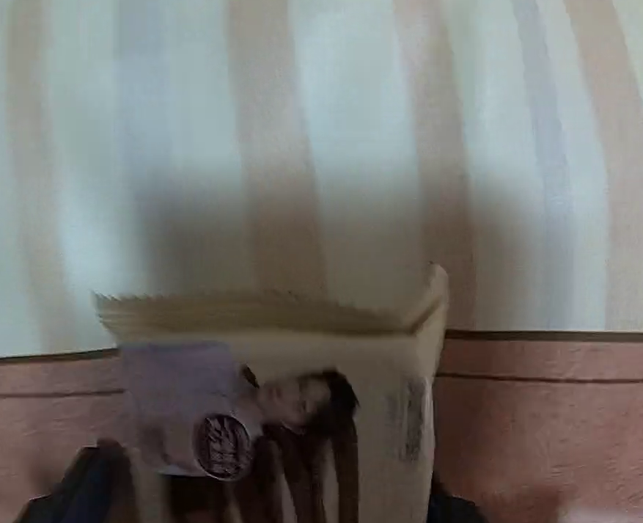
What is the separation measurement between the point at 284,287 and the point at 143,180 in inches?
1.53

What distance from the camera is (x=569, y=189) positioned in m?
0.084

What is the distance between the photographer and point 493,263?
0.291ft

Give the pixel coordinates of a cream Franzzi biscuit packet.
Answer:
(289,498)

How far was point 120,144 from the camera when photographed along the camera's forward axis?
0.094 m

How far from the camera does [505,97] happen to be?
8.5 centimetres

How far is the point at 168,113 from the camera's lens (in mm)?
92

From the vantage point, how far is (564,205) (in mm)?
85

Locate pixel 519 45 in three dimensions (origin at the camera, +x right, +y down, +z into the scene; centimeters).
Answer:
(4.4, -4.7, 8.4)

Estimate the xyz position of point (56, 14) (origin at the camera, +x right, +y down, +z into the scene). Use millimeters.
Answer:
(-66, -70, 94)

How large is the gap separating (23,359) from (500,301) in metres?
0.120

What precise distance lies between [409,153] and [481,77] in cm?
2.4

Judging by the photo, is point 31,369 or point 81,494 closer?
point 81,494

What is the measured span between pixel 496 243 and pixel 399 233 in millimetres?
20

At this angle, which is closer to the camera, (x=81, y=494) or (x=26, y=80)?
(x=81, y=494)

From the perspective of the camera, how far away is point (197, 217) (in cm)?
9.3

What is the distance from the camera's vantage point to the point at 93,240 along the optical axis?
0.096 m
